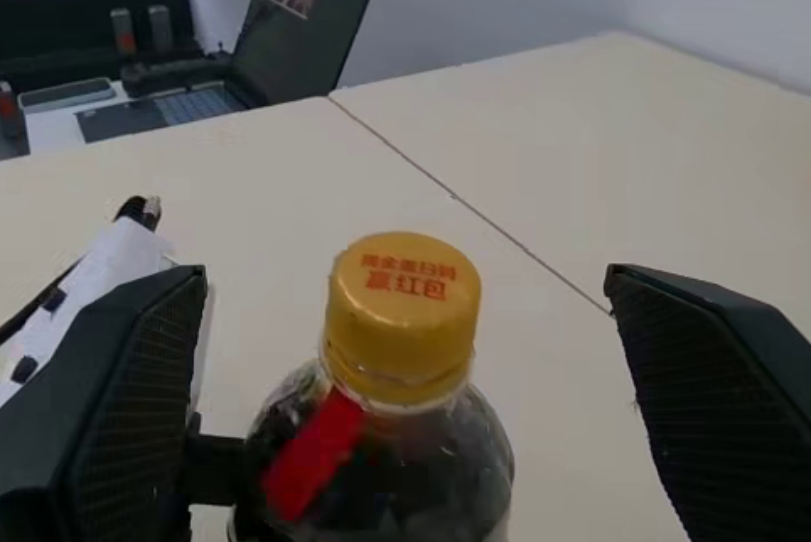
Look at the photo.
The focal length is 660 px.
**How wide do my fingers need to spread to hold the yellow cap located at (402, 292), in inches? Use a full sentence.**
Width-wise, the yellow cap located at (402, 292) comes in at 1.0 in.

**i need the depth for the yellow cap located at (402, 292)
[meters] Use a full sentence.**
The yellow cap located at (402, 292) has a depth from the camera of 0.107 m.

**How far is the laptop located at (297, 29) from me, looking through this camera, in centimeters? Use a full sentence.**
The laptop located at (297, 29) has a depth from the camera of 91.3 cm.

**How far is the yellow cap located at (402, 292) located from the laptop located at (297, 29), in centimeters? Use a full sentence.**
As the crow flies, the yellow cap located at (402, 292) to the laptop located at (297, 29) is 85.5 cm.

